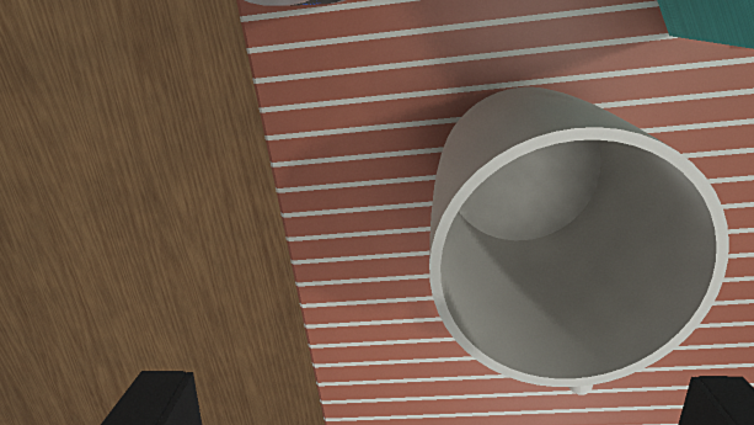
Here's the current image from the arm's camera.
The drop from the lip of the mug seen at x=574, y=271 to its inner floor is 0.107 metres.
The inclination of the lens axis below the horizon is 67°.
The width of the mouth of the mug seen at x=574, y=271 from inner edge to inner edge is 0.087 metres.
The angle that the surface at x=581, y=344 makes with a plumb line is 0°.
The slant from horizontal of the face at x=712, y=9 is 90°.
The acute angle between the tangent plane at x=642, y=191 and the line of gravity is 2°.
